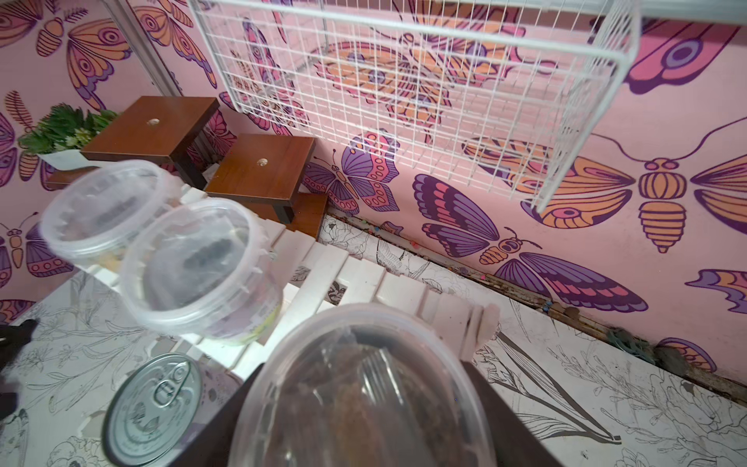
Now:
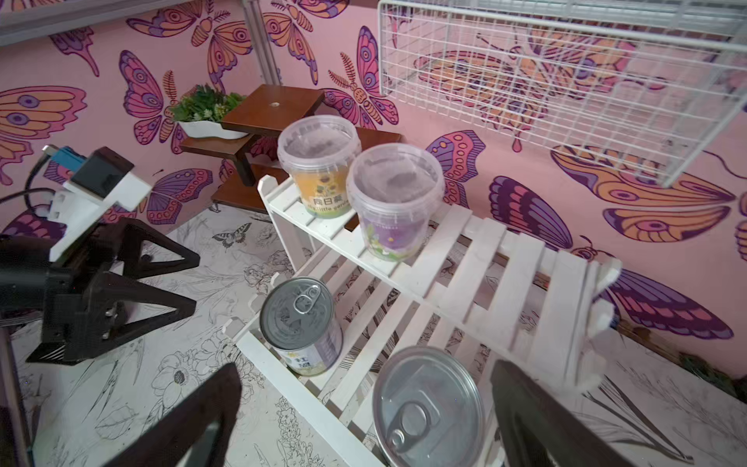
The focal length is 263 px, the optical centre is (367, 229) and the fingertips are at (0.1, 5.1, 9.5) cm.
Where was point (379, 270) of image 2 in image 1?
[222, 359]
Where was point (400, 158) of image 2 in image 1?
[214, 218]
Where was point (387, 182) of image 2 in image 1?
[185, 264]
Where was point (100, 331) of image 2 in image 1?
out of view
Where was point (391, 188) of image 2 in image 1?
[188, 273]
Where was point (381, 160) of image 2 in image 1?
[186, 225]
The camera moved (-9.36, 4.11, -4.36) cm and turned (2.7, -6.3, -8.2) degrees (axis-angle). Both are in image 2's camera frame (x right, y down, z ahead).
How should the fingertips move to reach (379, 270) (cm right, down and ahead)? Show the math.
Same point in image 1: (222, 359)
Lens distortion: small
Corrected for the turn = (222, 359) rotated by (-2.7, 6.3, 8.2) degrees = (238, 347)
Shift in x = 238 - 379 = -141 px
Pixels from centre = 238 - 367 = -129 px
Depth = (focal length * move right - pixels from centre * move ahead) / shift = (263 * (-9.36) - (-129) * (-4.36)) / (-141) = (-2461.68 - 562.44) / (-141) = -3024.12 / (-141) = 21.4 cm
Right of the camera ≈ 1.0 cm
Down from the camera ≈ 3.1 cm
Offset = (right, down, depth) - fingertips = (1.0, 3.1, 21.4) - (0.1, 5.1, 9.5) = (0.9, -2.0, 11.9) cm
Between the fingers? no
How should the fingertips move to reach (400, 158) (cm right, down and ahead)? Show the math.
Same point in image 1: (214, 218)
Lens distortion: small
Corrected for the turn = (214, 218) rotated by (-2.7, 6.3, 8.2) degrees = (253, 212)
Shift in x = 253 - 400 = -147 px
Pixels from centre = 253 - 367 = -114 px
Depth = (focal length * move right - pixels from centre * move ahead) / shift = (263 * (-9.36) - (-114) * (-4.36)) / (-147) = (-2461.68 - 497.04) / (-147) = -2958.72 / (-147) = 20.1 cm
Right of the camera ≈ 2.5 cm
Down from the camera ≈ -5.1 cm
Offset = (right, down, depth) - fingertips = (2.5, -5.1, 20.1) - (0.1, 5.1, 9.5) = (2.4, -10.2, 10.6) cm
Between the fingers? no
